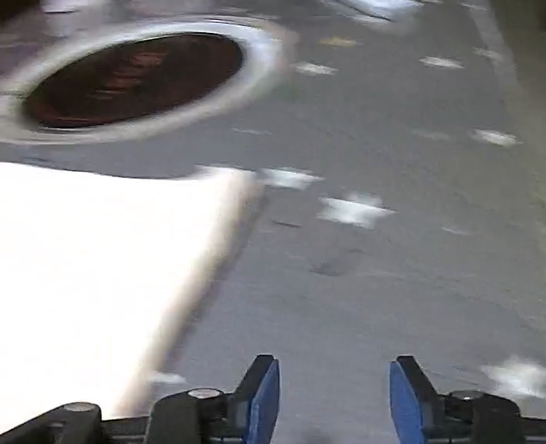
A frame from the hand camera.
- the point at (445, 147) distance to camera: 0.356 meters
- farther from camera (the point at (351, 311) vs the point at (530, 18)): The point at (530, 18)
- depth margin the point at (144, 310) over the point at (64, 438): 0.174 meters
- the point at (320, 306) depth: 0.256 meters
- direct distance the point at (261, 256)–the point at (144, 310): 0.068 meters
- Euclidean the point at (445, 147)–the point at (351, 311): 0.157 meters
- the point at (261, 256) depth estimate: 0.288 meters
